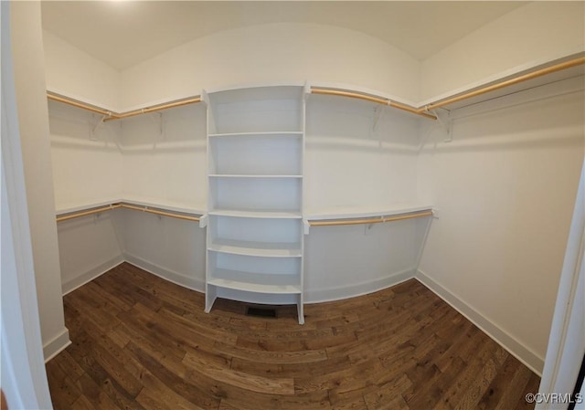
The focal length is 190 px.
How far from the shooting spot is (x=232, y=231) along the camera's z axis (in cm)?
185

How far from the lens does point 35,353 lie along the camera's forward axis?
19.8 inches

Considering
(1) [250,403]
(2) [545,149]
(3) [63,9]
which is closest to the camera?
(1) [250,403]

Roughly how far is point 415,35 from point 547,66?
1055mm

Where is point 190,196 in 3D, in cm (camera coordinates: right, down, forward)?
(-108, -9, 198)

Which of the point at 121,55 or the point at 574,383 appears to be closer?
the point at 574,383

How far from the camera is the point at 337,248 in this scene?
188cm

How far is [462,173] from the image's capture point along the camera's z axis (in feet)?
5.57

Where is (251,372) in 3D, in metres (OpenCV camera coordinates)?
(-0.26, 1.08, 1.21)

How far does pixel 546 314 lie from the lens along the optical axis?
1.25m

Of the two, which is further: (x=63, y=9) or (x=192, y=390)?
(x=63, y=9)

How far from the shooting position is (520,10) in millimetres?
1350

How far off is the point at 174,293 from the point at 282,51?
2540mm

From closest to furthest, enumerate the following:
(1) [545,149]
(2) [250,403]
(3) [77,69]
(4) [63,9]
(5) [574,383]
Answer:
(5) [574,383] < (2) [250,403] < (1) [545,149] < (4) [63,9] < (3) [77,69]

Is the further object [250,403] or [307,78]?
[307,78]

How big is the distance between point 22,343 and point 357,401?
56.5 inches

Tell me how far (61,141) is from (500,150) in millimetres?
3921

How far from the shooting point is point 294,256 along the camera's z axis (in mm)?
1541

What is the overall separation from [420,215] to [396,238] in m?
0.37

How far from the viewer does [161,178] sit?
6.92 ft

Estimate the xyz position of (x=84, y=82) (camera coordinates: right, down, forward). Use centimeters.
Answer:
(-221, -130, 199)

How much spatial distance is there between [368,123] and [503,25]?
1.11 metres

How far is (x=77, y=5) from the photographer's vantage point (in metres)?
1.49
